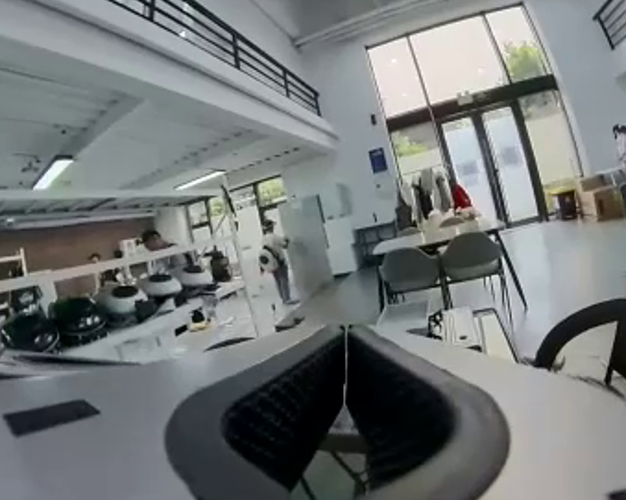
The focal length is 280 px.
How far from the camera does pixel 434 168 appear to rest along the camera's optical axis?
463.9cm

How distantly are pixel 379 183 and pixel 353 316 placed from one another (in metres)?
2.942

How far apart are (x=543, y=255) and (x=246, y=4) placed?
596.6 centimetres

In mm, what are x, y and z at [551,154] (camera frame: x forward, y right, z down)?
(3870, 4419, -1602)

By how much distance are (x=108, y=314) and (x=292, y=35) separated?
5880mm

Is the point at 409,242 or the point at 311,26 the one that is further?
the point at 311,26

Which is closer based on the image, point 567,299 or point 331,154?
point 567,299

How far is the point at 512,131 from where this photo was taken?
4123 mm

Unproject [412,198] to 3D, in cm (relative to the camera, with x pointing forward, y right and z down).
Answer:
(476.6, 180.1, -90.2)

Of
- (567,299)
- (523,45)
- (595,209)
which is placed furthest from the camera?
(523,45)

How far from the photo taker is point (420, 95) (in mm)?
4646

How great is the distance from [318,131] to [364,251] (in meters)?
2.446

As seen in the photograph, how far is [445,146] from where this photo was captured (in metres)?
4.685

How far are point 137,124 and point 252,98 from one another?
55.46 inches

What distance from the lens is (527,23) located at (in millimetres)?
3380

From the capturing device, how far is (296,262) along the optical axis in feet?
17.795

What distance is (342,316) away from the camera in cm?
326.8

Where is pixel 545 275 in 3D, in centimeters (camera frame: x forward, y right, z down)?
(237.0, 238.2, 37.9)

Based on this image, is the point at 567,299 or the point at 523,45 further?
the point at 523,45

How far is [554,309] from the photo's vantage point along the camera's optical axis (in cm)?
178.5

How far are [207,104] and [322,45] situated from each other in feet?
14.119

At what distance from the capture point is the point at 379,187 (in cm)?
513.3

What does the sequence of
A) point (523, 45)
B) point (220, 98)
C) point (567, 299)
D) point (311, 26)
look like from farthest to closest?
point (311, 26)
point (523, 45)
point (220, 98)
point (567, 299)
